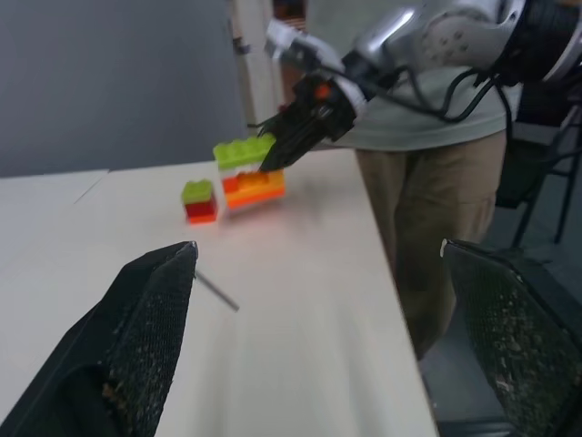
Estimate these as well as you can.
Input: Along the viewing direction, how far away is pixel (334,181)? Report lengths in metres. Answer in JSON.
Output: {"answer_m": 0.443}
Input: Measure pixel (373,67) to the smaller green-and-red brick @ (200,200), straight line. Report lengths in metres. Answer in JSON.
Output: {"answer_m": 0.218}
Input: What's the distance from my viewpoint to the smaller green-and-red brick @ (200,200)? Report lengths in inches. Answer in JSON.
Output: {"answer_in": 15.3}
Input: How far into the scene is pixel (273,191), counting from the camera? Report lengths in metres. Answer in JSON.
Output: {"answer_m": 0.383}
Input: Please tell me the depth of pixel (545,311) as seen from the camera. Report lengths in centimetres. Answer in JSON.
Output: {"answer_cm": 6.4}
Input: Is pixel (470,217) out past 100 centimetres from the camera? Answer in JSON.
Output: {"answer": false}
